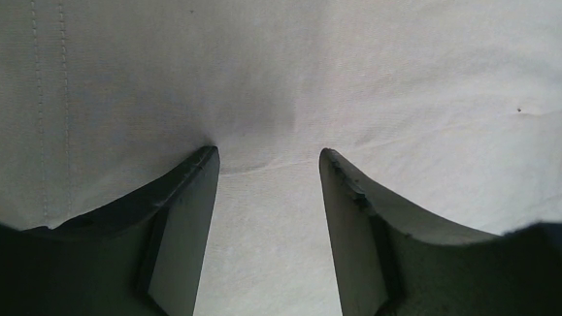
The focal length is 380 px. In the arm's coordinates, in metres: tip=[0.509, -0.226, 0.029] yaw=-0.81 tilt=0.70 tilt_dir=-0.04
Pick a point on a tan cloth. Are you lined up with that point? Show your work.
Tan cloth: pixel (279, 16)
Where the gripper would land, going straight down: (248, 142)
Error right in the picture ≈ 0.014 m
Error up in the picture ≈ 0.052 m
Picture right, in the arm's axes = (cos(yaw), sin(yaw)) = (cos(-0.81), sin(-0.81)) = (0.689, -0.724)
Picture up, in the arm's axes = (-sin(yaw), cos(yaw)) = (0.724, 0.689)
Move = error right * picture right + error up * picture up = 0.014 * (0.689, -0.724) + 0.052 * (0.724, 0.689) = (0.047, 0.026) m
New position = tip + move = (0.509, -0.226) + (0.047, 0.026) = (0.556, -0.200) m
Distance to move = sqrt(0.047^2 + 0.026^2) = 0.054 m
Lined up (within 0.02 m)? 0.054 >= 0.02, so no
